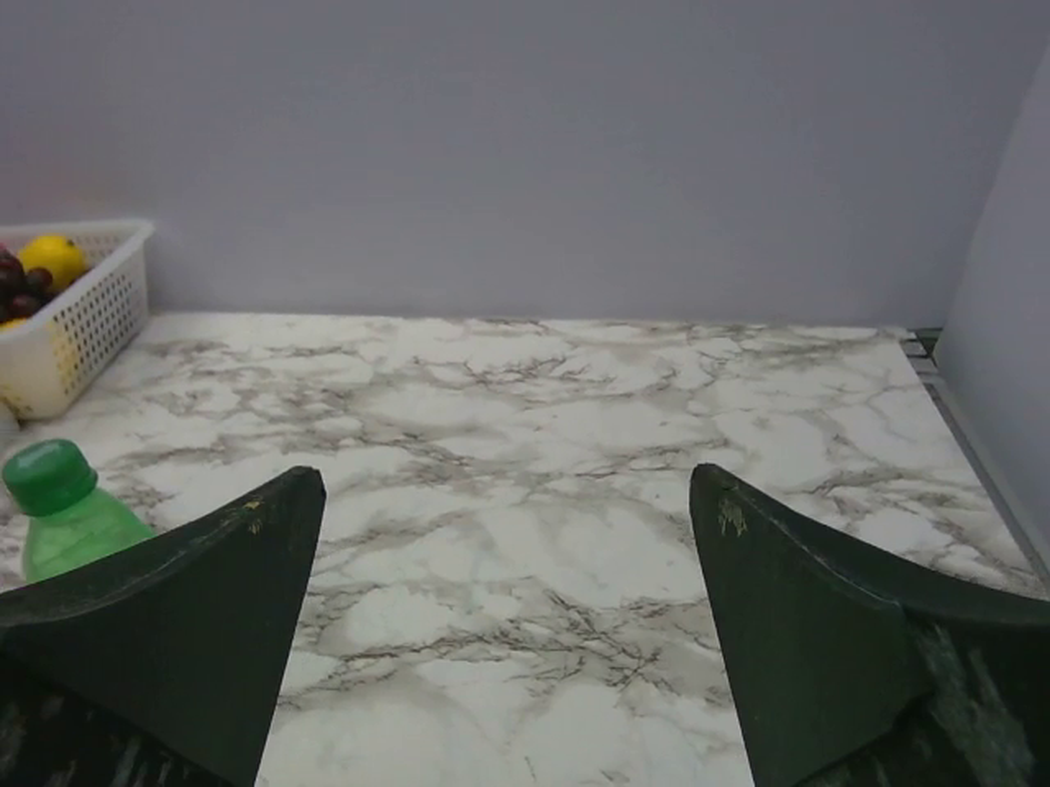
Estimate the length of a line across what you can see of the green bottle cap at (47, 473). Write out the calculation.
Real size ≈ 3.1 cm
Edge pixels: (31, 446), (67, 507)
Apparent size = √((67 - 31)² + (507 - 446)²) = 71 px
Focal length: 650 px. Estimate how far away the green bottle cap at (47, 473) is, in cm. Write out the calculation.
Distance from the camera = focal length × real size / apparent size = 650 × 3.1 / 71 = 28.4 cm
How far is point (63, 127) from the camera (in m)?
0.640
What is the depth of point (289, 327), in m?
0.697
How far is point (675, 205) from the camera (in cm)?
60.1
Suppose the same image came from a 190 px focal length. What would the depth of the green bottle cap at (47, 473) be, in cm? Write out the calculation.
Distance from the camera = focal length × real size / apparent size = 190 × 3.1 / 71 = 8.3 cm
